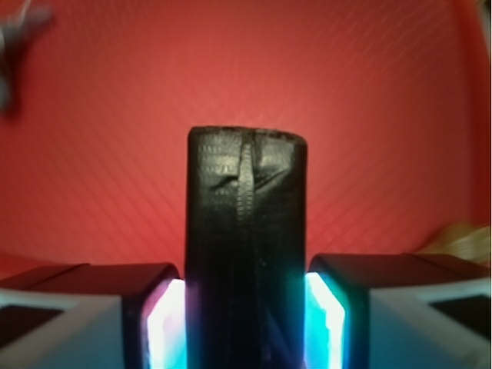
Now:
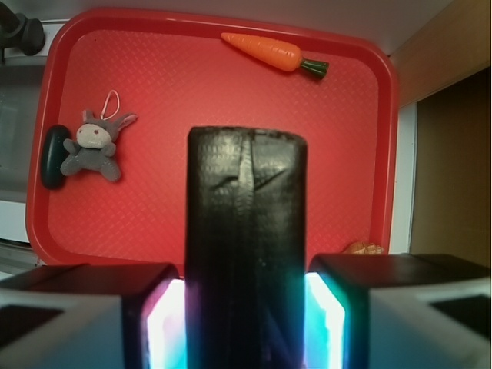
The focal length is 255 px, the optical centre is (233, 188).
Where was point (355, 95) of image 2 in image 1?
[418, 17]
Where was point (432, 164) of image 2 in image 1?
out of view
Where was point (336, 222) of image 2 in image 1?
[409, 208]
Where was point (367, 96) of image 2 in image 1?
[434, 20]
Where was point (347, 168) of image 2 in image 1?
[421, 118]
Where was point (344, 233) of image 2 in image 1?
[424, 229]
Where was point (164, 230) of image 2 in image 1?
[98, 207]
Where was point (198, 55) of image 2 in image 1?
out of view
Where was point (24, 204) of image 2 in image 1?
out of view
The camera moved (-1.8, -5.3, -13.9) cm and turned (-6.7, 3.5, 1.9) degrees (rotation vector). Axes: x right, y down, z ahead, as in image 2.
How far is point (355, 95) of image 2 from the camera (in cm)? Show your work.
Same point in image 1: (418, 17)
Lens distortion: too large to triangulate
Estimated depth ≈ 32.4 cm
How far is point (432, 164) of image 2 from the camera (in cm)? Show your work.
Same point in image 1: out of view, so can't triangulate
Estimated depth ≈ 30.1 cm
